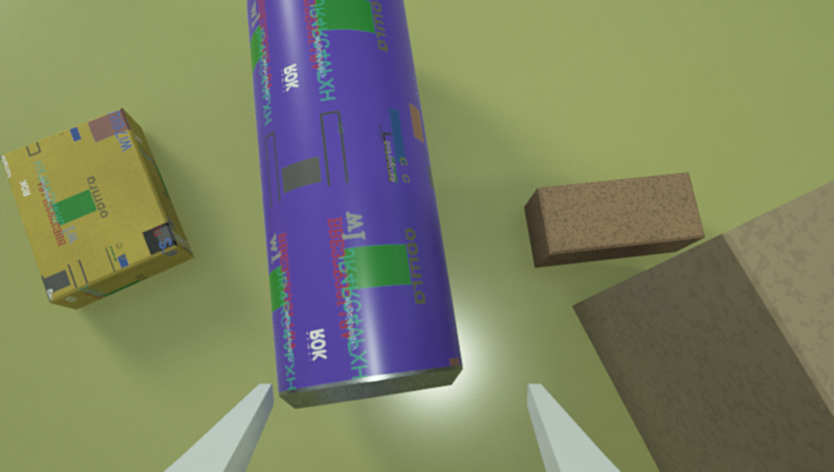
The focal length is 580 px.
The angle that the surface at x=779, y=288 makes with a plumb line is 90°.
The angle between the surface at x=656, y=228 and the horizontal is 0°.
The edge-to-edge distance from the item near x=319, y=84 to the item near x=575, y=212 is 3.4 cm.
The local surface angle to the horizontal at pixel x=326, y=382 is 25°.
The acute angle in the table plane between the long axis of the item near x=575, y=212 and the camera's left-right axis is 7°.
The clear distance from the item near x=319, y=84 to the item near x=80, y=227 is 3.1 cm.
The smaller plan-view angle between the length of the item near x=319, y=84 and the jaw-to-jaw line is 82°.
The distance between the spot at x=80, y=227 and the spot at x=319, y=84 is 9.3 cm.
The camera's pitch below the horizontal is 75°.
